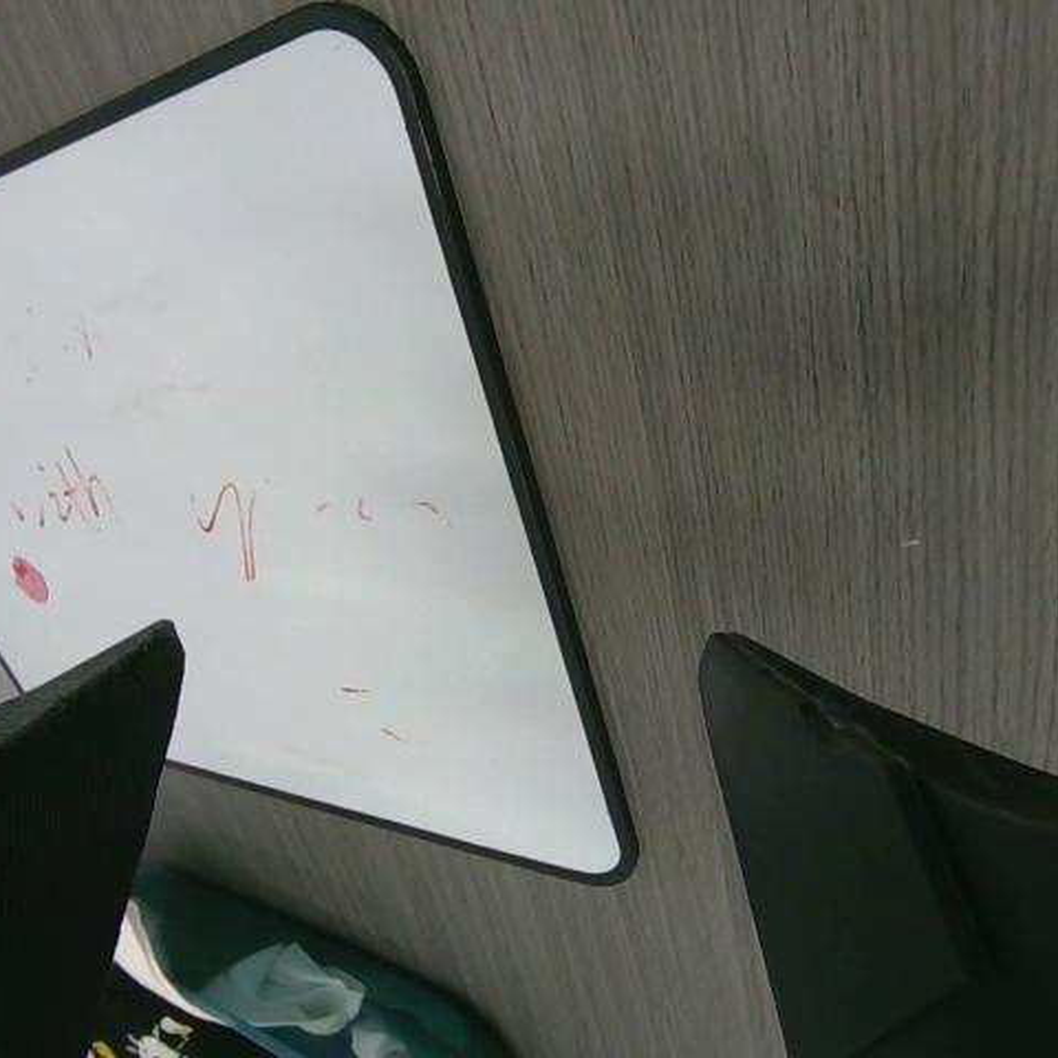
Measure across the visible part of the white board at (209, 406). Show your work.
Actual size: about 29.3 cm
Endpoints: (70, 130), (422, 829)
Size in the image = sqrt((422 - 70)^2 + (829 - 130)^2) = 783 px
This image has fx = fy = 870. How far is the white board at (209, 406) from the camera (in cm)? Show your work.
Distance from the camera = focal length * actual size / size in the image = 870 * 29.3 / 783 = 32.6 cm
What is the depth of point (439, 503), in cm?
26.7
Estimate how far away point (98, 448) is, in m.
0.353
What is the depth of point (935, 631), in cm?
20.7
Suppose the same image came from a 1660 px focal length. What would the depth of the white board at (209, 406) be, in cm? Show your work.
Distance from the camera = focal length * actual size / size in the image = 1660 * 29.3 / 783 = 62.1 cm
